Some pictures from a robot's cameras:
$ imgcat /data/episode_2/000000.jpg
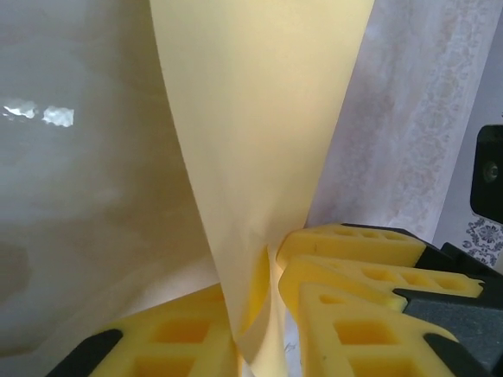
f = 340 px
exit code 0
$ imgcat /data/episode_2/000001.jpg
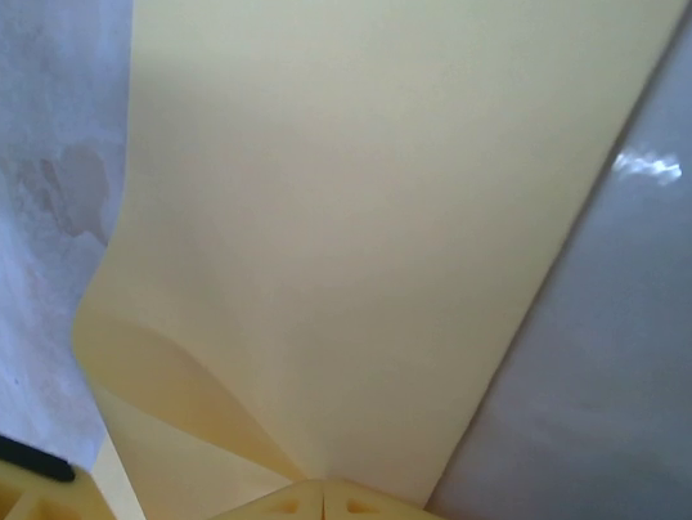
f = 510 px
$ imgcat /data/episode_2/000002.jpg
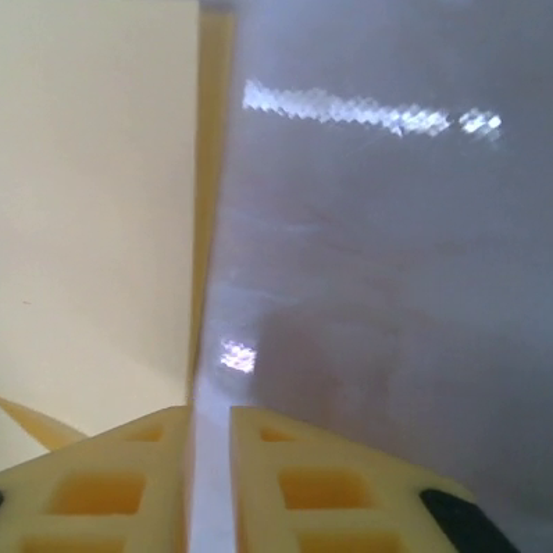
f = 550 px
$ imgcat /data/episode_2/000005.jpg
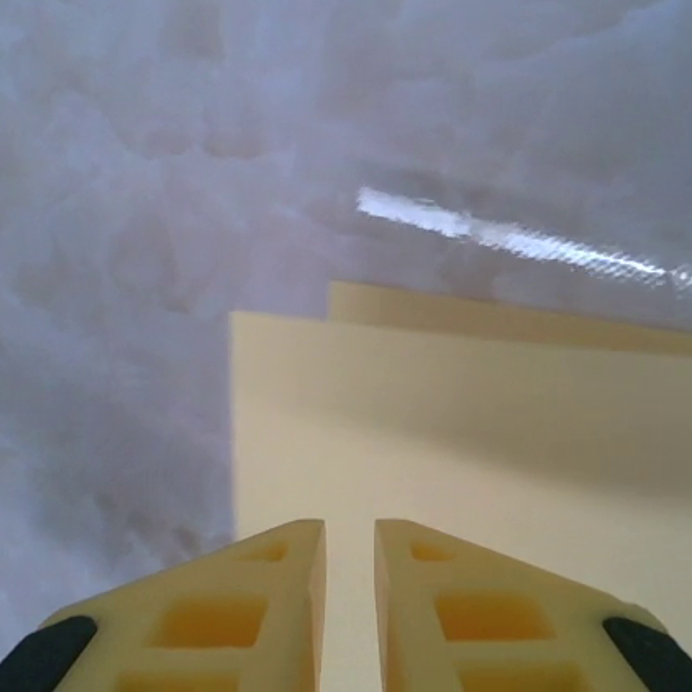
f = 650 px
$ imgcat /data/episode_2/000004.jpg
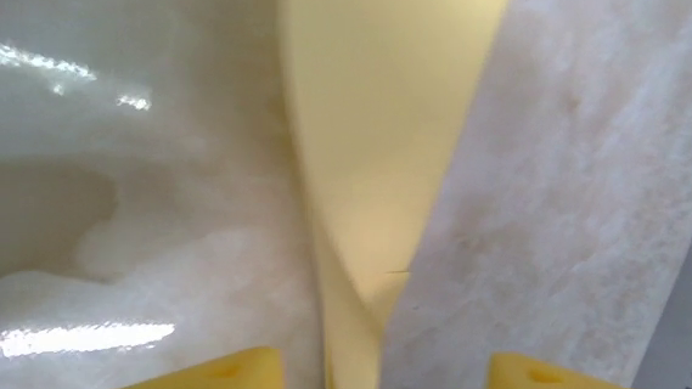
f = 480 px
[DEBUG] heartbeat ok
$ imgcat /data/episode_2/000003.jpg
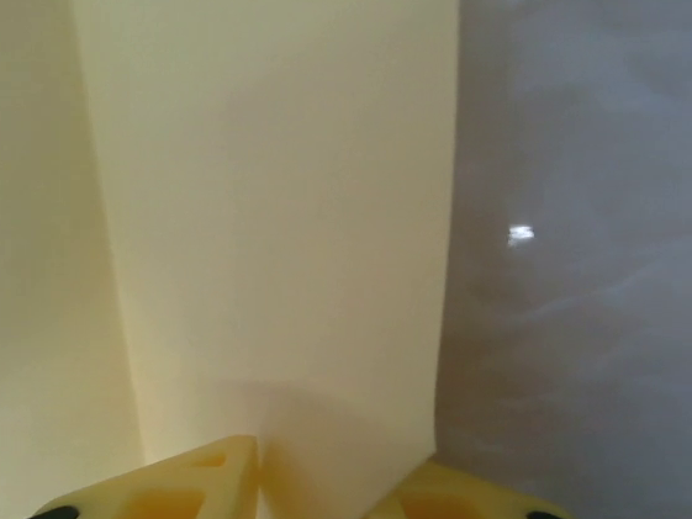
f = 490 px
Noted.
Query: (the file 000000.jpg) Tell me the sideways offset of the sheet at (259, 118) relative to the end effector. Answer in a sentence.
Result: It comes to 0.2 inches left.
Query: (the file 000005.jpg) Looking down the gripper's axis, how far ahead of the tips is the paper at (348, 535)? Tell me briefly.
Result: About 1.9 inches along the axis.
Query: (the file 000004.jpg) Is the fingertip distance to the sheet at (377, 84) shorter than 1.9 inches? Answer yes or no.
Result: no
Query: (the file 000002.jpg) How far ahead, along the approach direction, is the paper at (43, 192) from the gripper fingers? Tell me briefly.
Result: Something like 1.4 inches.
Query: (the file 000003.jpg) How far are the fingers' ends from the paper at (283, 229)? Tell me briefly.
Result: My estimate: 1.7 inches.
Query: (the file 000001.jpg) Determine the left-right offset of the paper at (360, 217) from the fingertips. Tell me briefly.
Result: 0.2 inches right, more or less.
